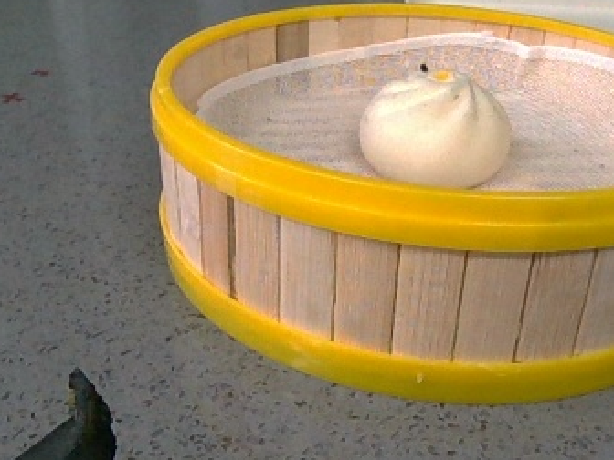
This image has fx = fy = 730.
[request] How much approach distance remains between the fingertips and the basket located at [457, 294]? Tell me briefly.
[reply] About 3.6 in along the axis.
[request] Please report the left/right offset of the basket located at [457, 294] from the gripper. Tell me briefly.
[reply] About 0.9 in to the right, I think.
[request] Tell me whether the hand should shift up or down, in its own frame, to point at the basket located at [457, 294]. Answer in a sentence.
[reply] Go down.
